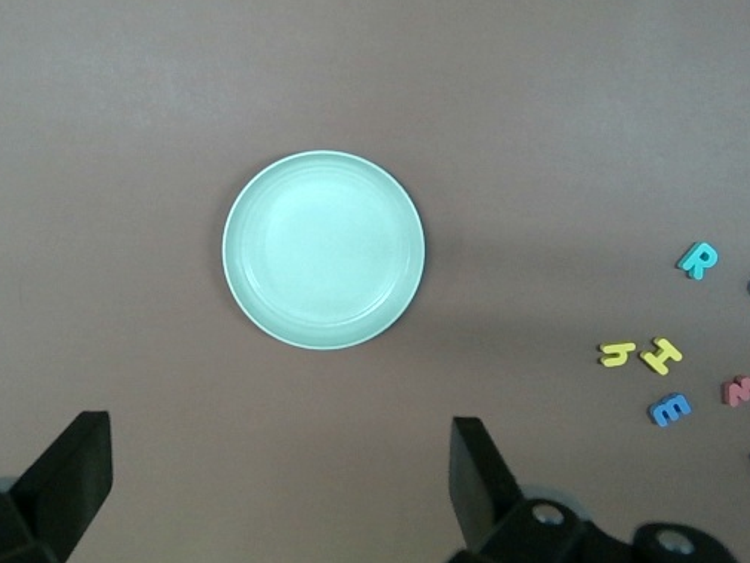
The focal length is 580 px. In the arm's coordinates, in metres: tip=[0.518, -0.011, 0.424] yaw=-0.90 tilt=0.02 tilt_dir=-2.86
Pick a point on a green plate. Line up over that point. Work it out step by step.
Green plate: pixel (324, 244)
Where the gripper would land: (310, 245)
Offset right in the image: about 0.014 m
Offset up in the image: about 0.002 m
Image right, in the arm's axes = (cos(yaw), sin(yaw)) = (cos(-0.90), sin(-0.90)) = (0.622, -0.783)
Image up, in the arm's axes = (-sin(yaw), cos(yaw)) = (0.783, 0.622)
Move = offset right * image right + offset up * image up = 0.014 * (0.622, -0.783) + 0.002 * (0.783, 0.622) = (0.010, -0.010) m
Goal = tip + move = (0.518, -0.011) + (0.010, -0.010) = (0.528, -0.021) m
Length of the move = sqrt(0.010^2 + (-0.010)^2) = 0.014 m
Already lined up (within 0.02 m)? 0.014 < 0.02, so yes
